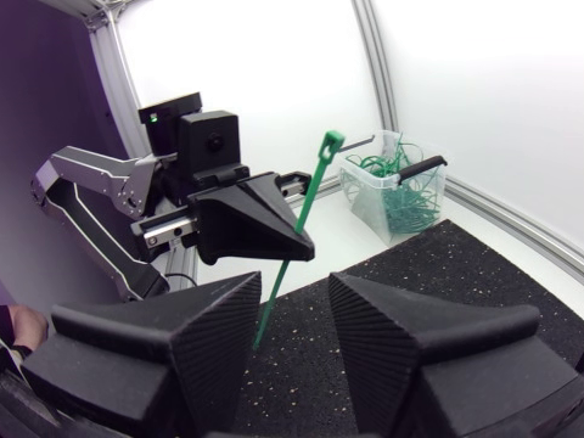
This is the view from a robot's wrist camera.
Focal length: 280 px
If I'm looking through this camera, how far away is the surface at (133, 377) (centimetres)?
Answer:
3.4 centimetres
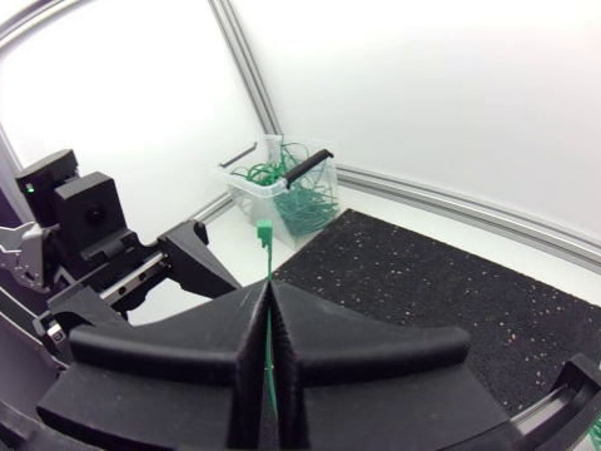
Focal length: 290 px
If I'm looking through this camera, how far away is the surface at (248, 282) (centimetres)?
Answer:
56.5 centimetres
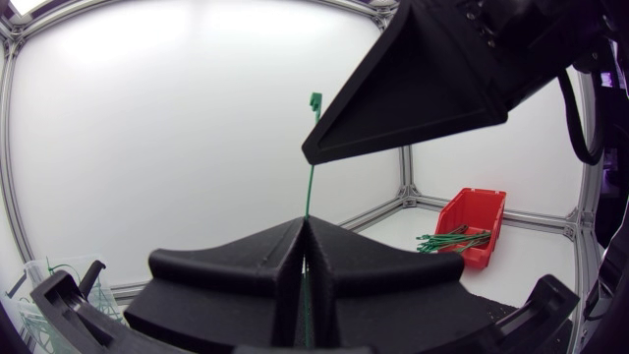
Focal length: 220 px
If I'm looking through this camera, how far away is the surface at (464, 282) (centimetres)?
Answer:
31.9 centimetres
